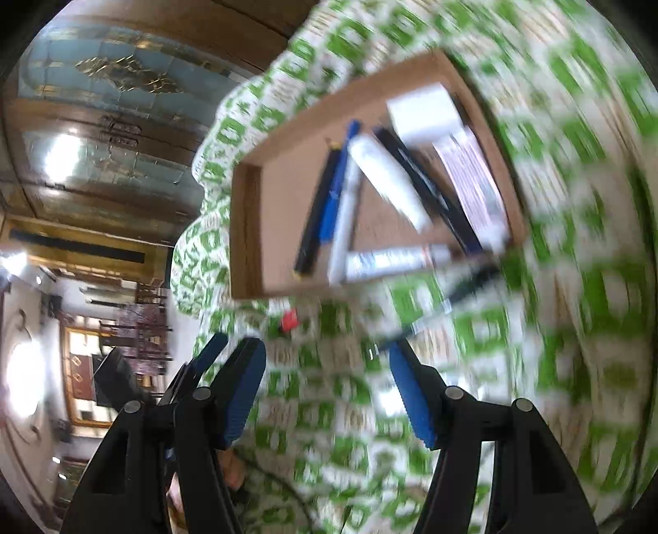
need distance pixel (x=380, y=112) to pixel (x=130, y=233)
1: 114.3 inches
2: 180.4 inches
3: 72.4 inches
1: 114.3 inches
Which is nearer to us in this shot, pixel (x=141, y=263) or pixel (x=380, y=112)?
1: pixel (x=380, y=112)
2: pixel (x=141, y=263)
1: pixel (x=380, y=112)
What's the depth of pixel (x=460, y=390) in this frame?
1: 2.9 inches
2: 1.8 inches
1: 2.9 inches
